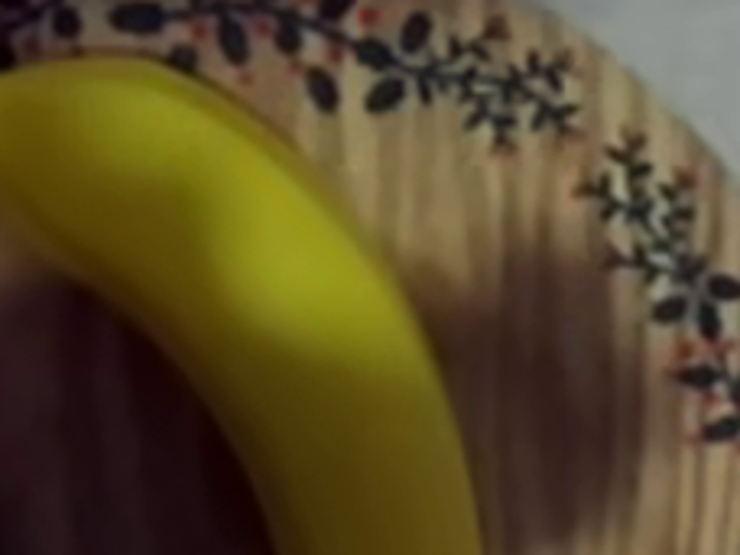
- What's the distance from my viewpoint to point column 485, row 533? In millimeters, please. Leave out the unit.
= 208
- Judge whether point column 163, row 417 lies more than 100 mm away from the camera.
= Yes.
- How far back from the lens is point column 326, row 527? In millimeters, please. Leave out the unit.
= 168
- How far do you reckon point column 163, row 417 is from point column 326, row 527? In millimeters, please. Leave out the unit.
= 39
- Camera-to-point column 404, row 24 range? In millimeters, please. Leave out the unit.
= 198
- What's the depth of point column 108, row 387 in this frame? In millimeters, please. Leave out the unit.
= 193
